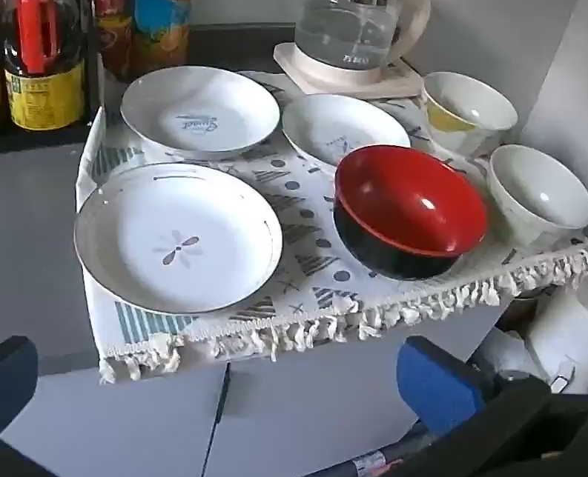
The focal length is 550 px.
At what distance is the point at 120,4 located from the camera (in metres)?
0.678

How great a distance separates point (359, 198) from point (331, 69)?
27.6 cm

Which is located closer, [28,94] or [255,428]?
[28,94]

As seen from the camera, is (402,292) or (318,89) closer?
(402,292)

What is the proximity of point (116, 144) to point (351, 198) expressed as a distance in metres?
0.292

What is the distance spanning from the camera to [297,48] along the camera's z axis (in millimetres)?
809

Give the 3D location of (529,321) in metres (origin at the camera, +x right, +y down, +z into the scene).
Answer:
(0.543, 0.192, 1.174)

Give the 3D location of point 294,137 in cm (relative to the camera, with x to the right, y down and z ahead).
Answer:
(0.2, -12.9, 70.1)

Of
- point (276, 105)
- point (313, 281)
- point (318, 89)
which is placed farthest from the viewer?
point (318, 89)

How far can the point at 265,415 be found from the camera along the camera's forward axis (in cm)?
73.3

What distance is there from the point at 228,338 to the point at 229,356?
0.86 inches

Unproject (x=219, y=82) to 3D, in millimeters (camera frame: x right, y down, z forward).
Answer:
(-100, -216, 739)

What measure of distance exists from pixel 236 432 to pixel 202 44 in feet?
1.926

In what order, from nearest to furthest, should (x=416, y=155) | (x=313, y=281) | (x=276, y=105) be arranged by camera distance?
(x=313, y=281) → (x=416, y=155) → (x=276, y=105)

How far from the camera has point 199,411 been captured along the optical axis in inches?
25.26

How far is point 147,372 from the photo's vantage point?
0.461m

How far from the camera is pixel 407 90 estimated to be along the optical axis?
847 millimetres

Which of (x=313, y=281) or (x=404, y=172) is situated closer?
(x=313, y=281)

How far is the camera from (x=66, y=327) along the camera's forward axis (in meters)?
0.457

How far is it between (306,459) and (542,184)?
64.0cm

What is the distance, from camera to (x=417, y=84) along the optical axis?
857 millimetres

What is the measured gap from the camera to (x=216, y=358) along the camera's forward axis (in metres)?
0.493

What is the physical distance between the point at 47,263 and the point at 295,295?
0.246 metres
